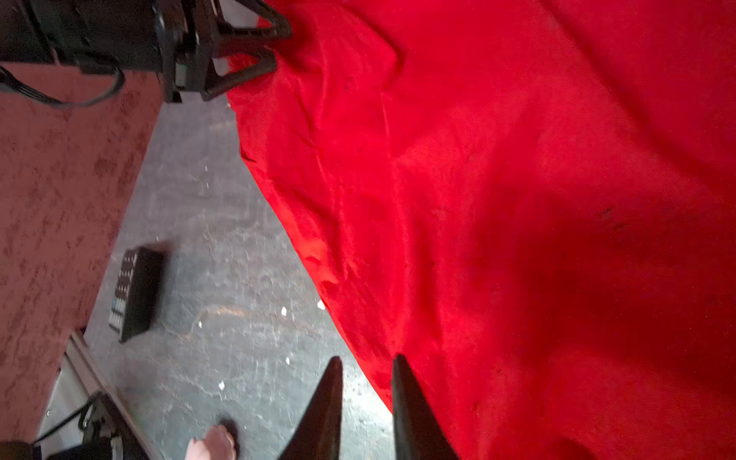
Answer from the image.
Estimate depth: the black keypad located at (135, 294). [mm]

365

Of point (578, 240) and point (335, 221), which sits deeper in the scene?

point (335, 221)

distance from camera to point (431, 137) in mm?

189

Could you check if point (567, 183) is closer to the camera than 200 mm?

yes

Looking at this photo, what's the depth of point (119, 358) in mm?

408

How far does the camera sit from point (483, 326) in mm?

157

